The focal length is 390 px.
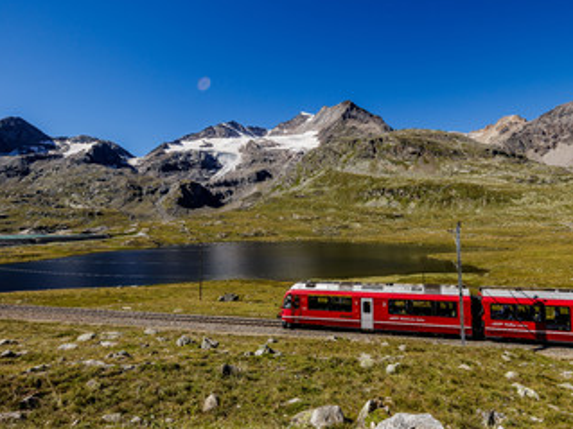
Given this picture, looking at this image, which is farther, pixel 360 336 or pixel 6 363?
pixel 360 336

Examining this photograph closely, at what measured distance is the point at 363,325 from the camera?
118 feet

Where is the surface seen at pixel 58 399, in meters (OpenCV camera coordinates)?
(-7.94, 6.70, 15.36)

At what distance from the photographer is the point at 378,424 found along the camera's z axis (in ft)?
38.3

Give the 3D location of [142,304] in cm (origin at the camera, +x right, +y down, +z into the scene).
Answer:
(-1766, 1175, 5331)

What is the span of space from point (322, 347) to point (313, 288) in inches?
461

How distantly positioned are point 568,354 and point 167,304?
144 ft

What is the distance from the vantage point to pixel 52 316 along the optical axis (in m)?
44.7

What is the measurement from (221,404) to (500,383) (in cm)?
1326

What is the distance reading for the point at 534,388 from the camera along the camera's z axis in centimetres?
1761

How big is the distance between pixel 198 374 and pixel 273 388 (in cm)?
362

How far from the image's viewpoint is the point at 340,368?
66.5ft

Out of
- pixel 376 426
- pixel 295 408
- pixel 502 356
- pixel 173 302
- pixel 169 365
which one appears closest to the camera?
pixel 376 426

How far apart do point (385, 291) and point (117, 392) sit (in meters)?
24.9

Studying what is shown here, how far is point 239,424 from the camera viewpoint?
12.5 meters

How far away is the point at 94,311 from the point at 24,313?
24.4 feet

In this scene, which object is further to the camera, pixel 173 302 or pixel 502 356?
pixel 173 302

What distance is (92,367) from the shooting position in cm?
1889

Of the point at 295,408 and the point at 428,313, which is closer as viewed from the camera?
the point at 295,408

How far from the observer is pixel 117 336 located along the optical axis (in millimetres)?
29237

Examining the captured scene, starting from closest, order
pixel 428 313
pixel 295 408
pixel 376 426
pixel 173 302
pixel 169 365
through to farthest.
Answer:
pixel 376 426, pixel 295 408, pixel 169 365, pixel 428 313, pixel 173 302

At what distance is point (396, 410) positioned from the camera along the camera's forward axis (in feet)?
48.4

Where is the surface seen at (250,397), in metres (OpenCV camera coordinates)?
(-1.24, 7.46, 16.27)
